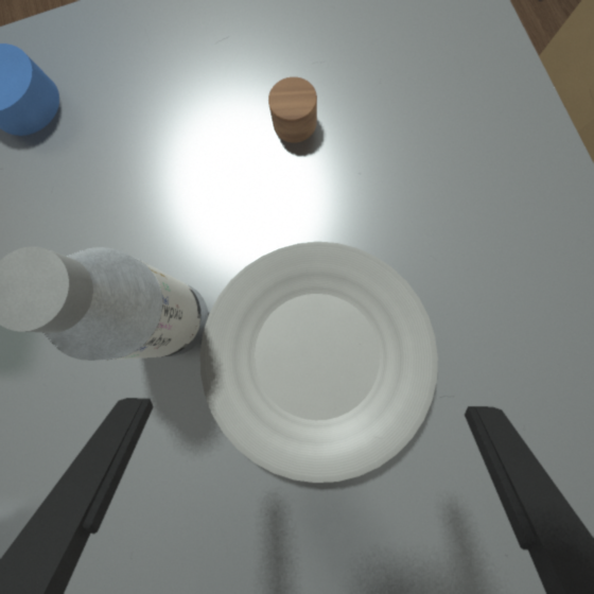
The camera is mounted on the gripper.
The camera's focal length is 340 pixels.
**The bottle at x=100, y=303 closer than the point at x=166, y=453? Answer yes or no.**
yes

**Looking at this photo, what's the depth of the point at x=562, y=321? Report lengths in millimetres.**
222 millimetres

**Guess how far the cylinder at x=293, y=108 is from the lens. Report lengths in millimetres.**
227 millimetres

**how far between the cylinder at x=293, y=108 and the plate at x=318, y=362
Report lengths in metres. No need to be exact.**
0.17 metres

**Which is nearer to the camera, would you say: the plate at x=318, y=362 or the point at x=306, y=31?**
the plate at x=318, y=362

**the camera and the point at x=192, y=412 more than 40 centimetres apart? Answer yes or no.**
no

